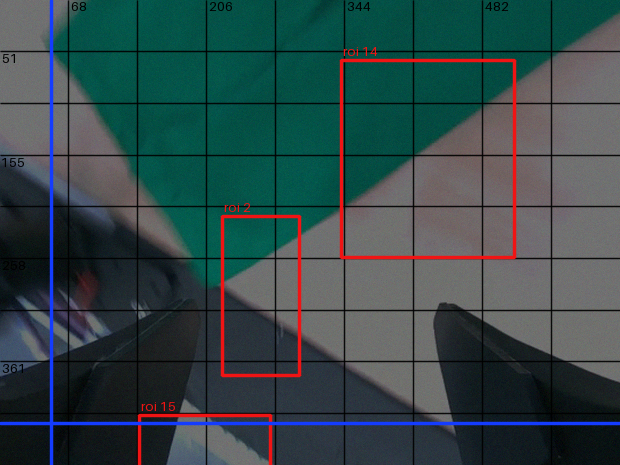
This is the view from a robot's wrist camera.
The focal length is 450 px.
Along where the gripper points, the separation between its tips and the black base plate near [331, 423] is 3 cm.
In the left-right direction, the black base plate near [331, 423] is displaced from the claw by 1 cm to the right.
